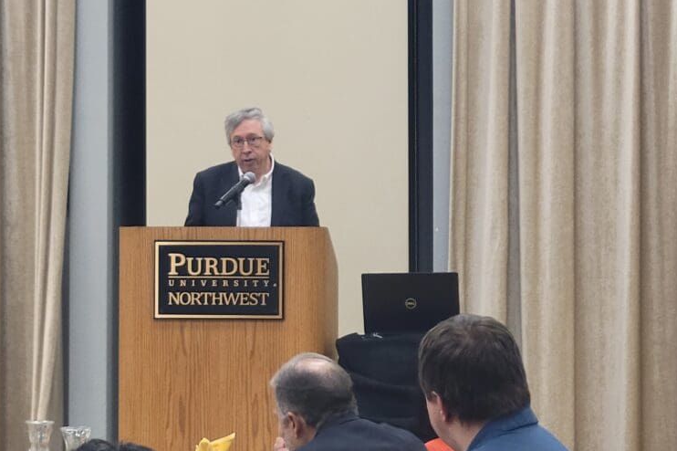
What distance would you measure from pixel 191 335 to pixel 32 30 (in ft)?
12.8

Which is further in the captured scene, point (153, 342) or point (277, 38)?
point (277, 38)

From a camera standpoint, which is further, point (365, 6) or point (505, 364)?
point (365, 6)

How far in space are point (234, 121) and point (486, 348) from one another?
4.20 metres

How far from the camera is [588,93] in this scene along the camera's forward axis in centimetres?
1030

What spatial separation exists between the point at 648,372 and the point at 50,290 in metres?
2.64

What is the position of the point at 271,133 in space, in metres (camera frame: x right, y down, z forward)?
(-0.26, -0.35, 9.27)

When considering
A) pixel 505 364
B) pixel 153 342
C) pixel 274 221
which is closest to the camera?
pixel 505 364

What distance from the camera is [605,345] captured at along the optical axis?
33.6ft

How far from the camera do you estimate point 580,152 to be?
1035cm

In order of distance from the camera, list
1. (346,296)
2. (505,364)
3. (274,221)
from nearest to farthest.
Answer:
1. (505,364)
2. (274,221)
3. (346,296)

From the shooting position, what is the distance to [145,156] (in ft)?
37.1

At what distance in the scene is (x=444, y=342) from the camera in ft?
17.1

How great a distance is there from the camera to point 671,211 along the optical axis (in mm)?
10194

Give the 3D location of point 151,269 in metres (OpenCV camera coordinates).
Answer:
(-0.57, 0.13, 7.39)

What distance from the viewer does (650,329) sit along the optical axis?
401 inches

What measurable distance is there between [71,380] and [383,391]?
3.42 meters

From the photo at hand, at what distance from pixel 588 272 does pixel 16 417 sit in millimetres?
2684

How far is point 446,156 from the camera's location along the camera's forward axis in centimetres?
1076

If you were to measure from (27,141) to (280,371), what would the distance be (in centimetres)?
501

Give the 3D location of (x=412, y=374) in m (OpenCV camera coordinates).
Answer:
(0.24, 0.48, 7.82)

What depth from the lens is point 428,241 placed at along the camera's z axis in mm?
10970

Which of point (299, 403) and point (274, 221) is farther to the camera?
point (274, 221)
